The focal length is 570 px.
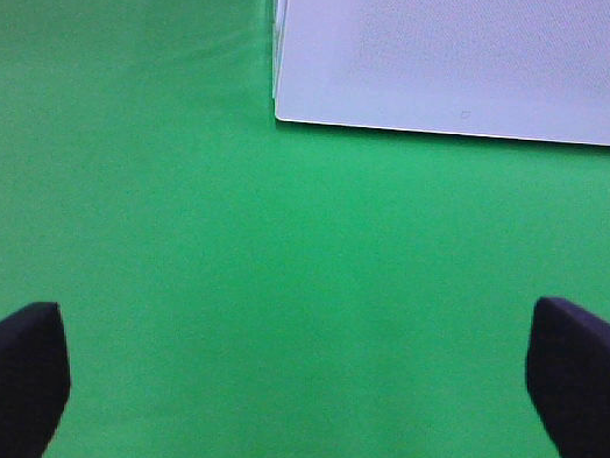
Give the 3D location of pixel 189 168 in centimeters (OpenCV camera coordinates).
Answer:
(-10.5, -5.5, 51.9)

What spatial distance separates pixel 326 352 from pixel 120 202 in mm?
214

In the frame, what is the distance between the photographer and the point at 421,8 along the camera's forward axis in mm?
457

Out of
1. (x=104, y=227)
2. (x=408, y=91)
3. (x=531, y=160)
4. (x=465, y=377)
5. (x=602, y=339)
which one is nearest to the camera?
(x=602, y=339)

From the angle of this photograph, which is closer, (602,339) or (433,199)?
(602,339)

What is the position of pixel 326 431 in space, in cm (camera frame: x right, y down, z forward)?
(1.4, 13.4, 39.3)

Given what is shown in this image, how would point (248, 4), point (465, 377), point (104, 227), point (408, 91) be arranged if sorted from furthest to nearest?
1. point (248, 4)
2. point (408, 91)
3. point (104, 227)
4. point (465, 377)

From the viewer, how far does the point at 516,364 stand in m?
0.437

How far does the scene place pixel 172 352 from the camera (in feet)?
1.356

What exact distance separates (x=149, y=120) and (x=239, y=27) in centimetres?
18.3

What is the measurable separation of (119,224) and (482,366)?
30.5cm

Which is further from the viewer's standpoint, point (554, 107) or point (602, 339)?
point (554, 107)

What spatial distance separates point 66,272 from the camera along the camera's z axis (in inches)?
17.41

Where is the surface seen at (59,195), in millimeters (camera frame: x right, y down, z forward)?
(-207, -29, 485)

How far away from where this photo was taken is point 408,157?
557 millimetres

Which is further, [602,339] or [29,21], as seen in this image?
[29,21]

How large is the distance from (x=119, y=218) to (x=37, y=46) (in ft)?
0.831

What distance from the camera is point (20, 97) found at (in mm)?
549

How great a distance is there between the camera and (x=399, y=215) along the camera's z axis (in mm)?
512

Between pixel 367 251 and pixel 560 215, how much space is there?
0.191 meters

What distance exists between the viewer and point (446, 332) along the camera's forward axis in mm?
447

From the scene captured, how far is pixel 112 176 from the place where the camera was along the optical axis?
503mm

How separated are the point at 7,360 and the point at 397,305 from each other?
380mm
